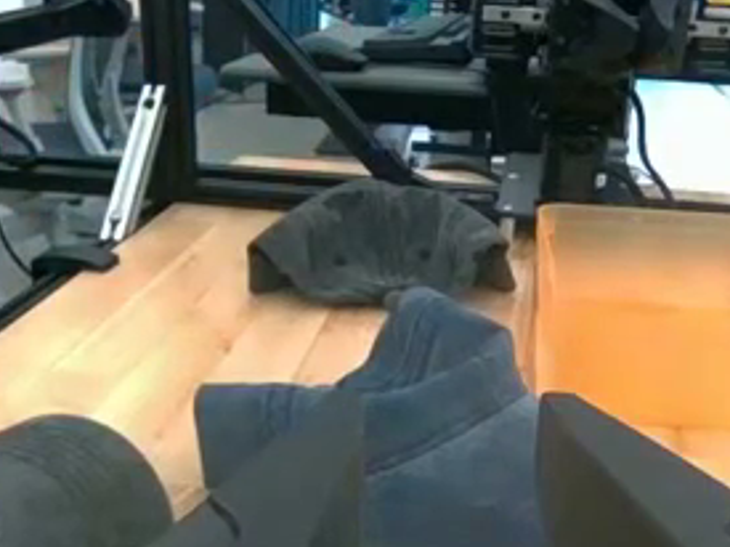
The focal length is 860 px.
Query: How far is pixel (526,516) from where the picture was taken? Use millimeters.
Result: 332 millimeters.
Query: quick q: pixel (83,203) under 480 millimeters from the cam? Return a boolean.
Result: False
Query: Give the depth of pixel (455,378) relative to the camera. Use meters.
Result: 0.364 meters.
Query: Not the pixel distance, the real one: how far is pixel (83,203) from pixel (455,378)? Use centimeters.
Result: 57.3 centimeters.
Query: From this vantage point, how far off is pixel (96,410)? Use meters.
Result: 0.459 meters.
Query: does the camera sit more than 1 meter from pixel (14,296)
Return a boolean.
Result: False
